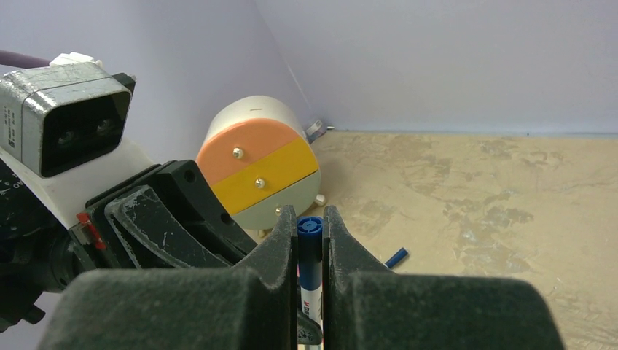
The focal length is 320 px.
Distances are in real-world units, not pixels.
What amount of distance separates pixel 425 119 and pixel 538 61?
250 mm

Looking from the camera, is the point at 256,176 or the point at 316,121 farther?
the point at 316,121

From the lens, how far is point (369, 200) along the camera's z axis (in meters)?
0.634

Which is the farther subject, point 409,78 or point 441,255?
point 409,78

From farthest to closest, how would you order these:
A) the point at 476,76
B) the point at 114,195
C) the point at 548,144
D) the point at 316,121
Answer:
the point at 316,121
the point at 476,76
the point at 548,144
the point at 114,195

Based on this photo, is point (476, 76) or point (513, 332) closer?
point (513, 332)

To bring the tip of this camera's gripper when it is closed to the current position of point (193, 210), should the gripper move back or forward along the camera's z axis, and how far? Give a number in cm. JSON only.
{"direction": "forward", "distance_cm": 2.3}

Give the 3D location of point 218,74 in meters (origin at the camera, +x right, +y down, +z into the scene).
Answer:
(-0.237, -0.257, 0.772)

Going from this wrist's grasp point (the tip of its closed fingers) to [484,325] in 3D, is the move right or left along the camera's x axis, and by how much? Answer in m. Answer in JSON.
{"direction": "right", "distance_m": 0.018}

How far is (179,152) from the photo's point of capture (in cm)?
73.6

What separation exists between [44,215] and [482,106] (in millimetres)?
672

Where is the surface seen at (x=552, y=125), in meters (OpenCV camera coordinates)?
(0.422, -0.095, 0.552)

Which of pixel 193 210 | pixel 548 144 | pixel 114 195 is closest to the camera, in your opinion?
pixel 114 195

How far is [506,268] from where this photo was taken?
40.9 cm

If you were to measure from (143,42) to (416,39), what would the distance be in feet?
1.836

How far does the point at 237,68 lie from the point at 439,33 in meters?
0.485

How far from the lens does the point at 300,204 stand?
0.653 meters

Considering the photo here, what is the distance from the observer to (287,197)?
63.7cm

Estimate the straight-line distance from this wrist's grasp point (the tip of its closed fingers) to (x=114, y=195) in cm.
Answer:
9.7

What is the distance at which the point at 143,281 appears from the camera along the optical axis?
0.034 meters

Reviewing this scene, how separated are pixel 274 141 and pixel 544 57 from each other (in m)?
0.464

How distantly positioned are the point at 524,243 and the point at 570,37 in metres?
0.308

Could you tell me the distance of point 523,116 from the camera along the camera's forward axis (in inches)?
22.63

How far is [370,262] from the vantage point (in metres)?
0.082

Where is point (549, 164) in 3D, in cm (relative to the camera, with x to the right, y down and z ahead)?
(37.7, -2.4, 49.8)

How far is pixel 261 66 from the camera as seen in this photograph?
2.781ft

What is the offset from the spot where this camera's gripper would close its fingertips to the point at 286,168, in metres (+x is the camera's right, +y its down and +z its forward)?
(-0.054, -0.037, 0.457)
